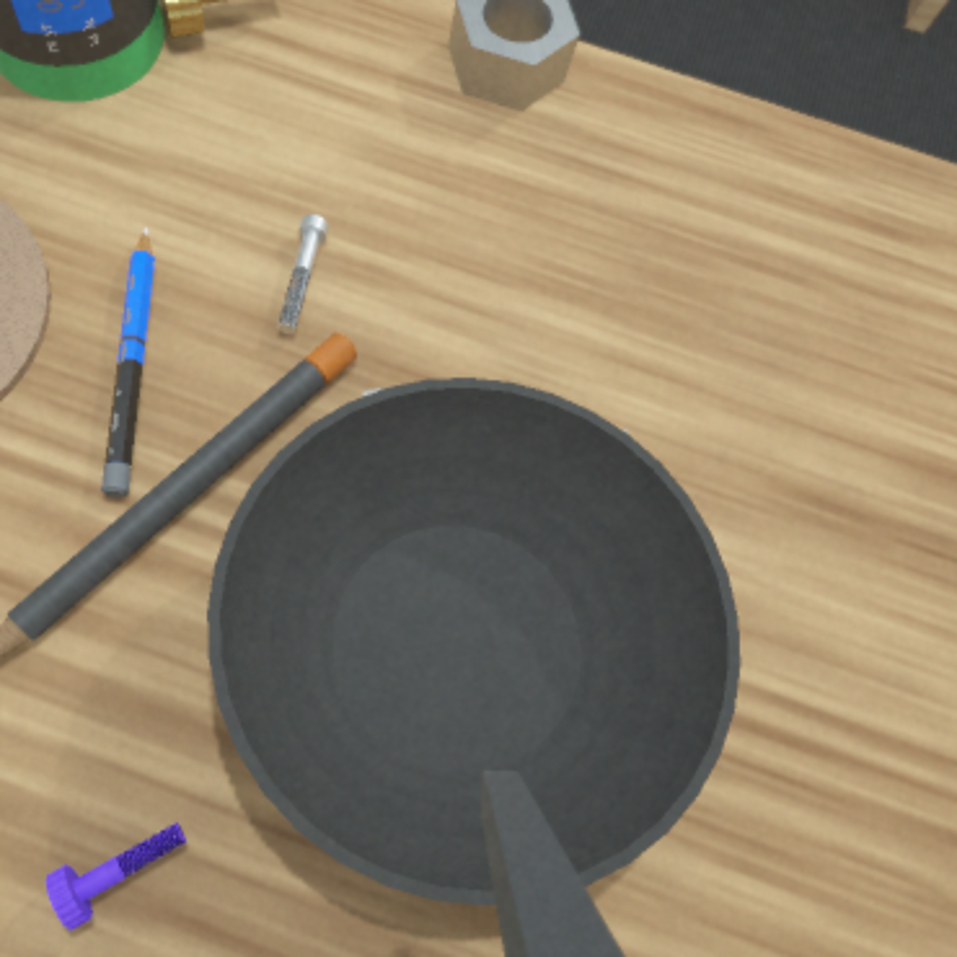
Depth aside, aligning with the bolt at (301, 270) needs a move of 19 millimeters right and 45 millimeters up.
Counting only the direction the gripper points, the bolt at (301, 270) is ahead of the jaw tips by 191 millimeters.
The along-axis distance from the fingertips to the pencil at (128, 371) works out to 165 millimeters.
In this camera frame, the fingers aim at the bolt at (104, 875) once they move down.
